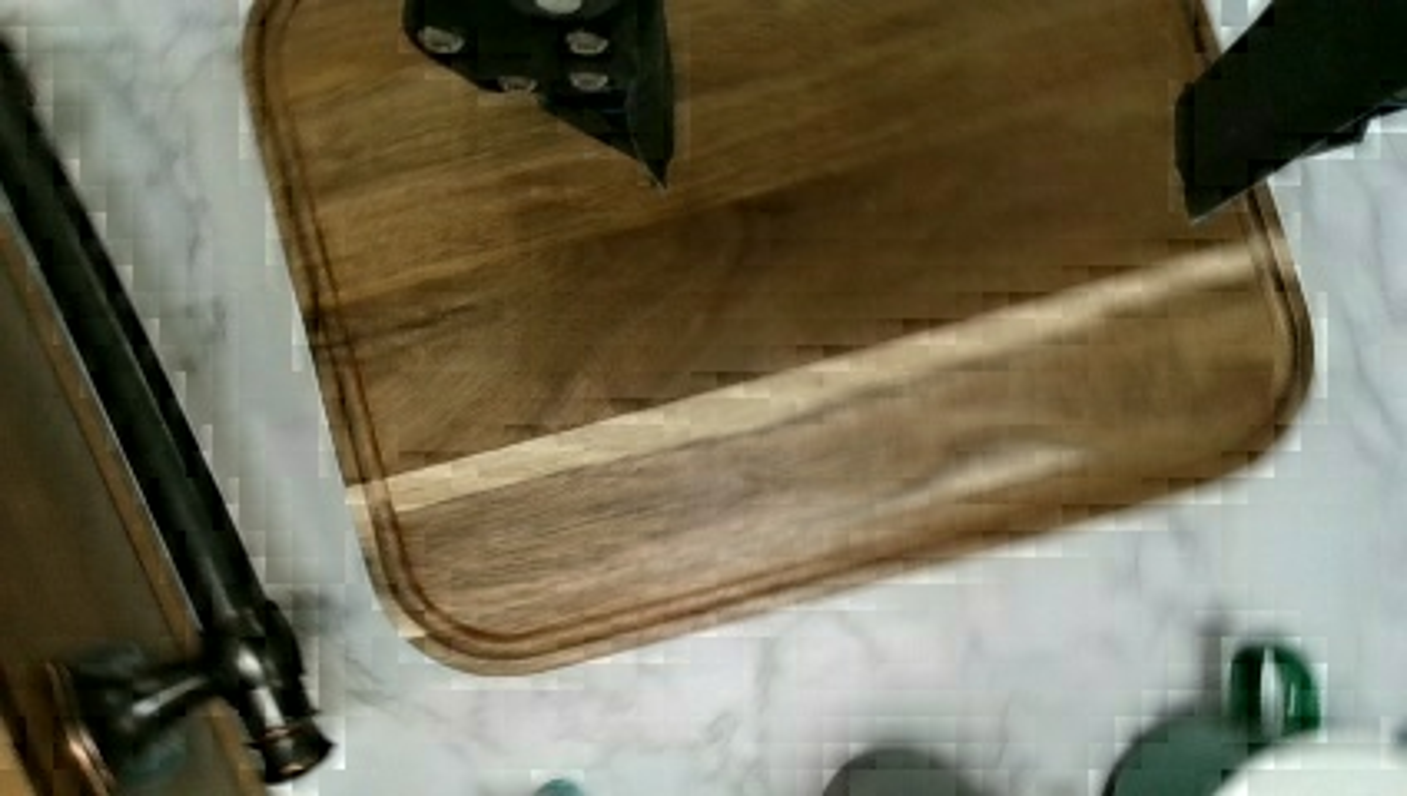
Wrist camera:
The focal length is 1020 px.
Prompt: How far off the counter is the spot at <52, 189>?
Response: 8 cm

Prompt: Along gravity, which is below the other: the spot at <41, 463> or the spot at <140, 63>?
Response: the spot at <140, 63>

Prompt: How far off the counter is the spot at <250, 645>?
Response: 8 cm

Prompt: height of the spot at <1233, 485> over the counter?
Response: 0 cm

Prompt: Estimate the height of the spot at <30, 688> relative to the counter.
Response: 11 cm

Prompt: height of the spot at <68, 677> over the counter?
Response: 10 cm

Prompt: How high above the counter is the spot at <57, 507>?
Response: 5 cm

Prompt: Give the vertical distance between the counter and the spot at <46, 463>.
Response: 5 cm

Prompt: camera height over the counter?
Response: 42 cm

